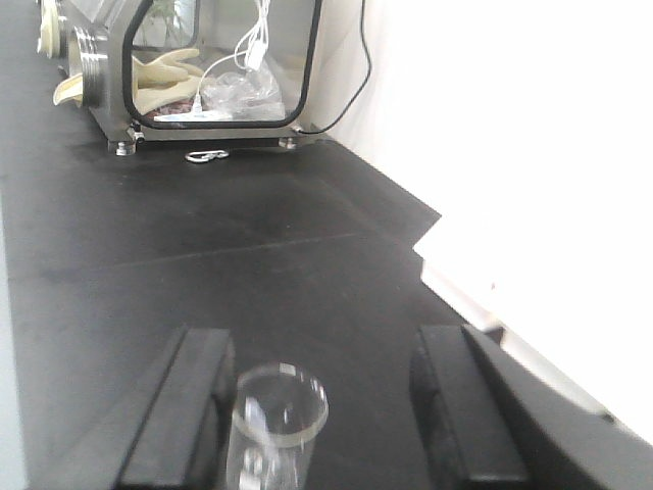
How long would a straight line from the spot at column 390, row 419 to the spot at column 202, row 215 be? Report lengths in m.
Approximately 0.459 meters
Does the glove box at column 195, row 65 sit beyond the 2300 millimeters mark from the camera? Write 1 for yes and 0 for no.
0
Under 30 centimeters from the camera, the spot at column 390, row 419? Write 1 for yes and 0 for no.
0
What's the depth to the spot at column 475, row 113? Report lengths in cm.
Approximately 89.2 centimeters
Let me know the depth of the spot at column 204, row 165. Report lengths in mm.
Approximately 1010 millimeters
